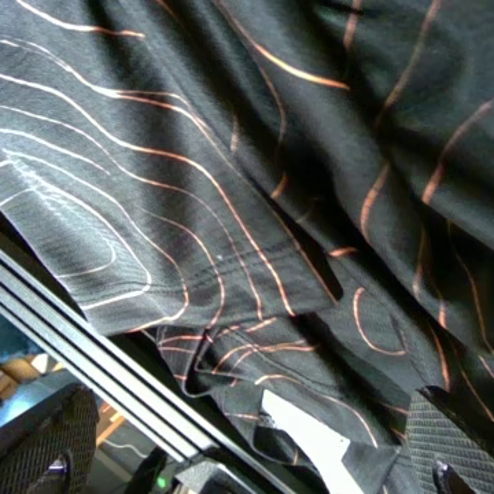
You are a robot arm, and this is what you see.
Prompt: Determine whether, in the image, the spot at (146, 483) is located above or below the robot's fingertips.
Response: Below.

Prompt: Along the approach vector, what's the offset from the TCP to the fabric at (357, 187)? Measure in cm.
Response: 1.2 cm.

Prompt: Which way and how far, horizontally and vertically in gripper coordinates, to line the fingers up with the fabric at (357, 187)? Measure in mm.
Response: 21 mm right; 45 mm up.

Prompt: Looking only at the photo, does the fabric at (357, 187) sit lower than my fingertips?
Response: No.

